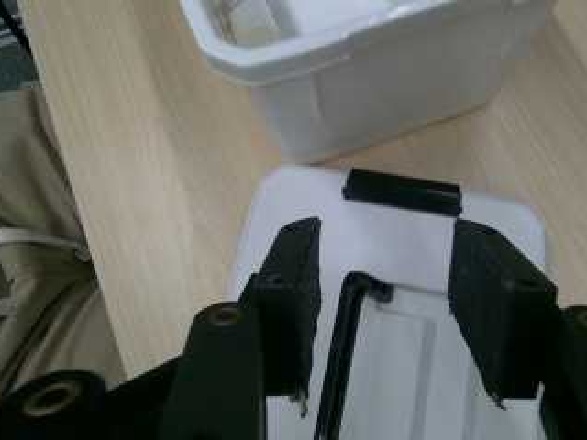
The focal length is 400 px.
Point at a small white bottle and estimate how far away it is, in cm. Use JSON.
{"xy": [254, 24], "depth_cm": 28.0}
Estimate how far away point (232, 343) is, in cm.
6.3
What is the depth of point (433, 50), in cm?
16.7
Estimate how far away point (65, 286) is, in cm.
36.2
